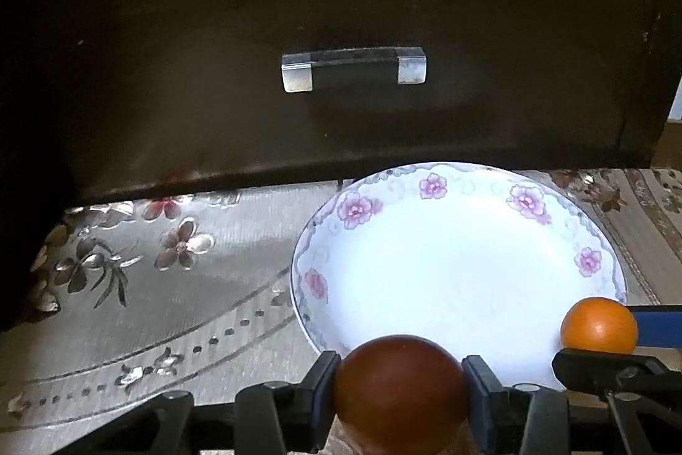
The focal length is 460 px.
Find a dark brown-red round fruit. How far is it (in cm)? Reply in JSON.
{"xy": [401, 406], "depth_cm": 12.3}
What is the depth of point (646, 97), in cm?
32.3
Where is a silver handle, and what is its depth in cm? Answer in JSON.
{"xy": [353, 69], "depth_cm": 26.2}
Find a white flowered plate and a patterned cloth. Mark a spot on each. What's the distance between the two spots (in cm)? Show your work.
White flowered plate: at (460, 261), depth ≈ 27.5 cm
Patterned cloth: at (150, 323), depth ≈ 24.0 cm
Gap across the image ≈ 18.6 cm
Depth gap = 27.5 - 24.0 = 3.5 cm
Distance = √(gap across the image² + depth gap²) = √(18.6² + 3.5²) = 18.9 cm
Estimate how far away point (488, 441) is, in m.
0.108
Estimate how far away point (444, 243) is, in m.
0.284
